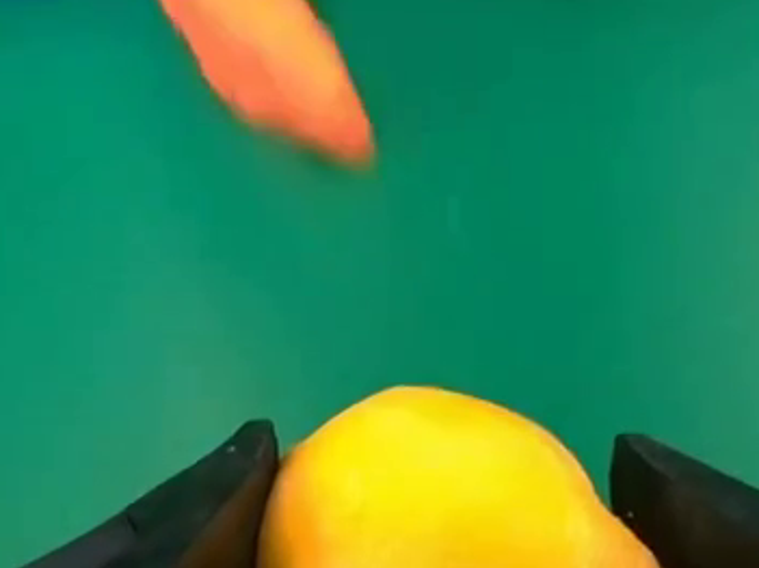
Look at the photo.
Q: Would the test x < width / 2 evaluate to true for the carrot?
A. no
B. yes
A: B
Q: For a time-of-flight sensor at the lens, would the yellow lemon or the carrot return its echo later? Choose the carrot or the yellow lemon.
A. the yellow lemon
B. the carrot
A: B
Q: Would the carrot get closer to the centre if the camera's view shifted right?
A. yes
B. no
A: B
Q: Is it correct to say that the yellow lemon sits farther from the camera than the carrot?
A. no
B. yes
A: A
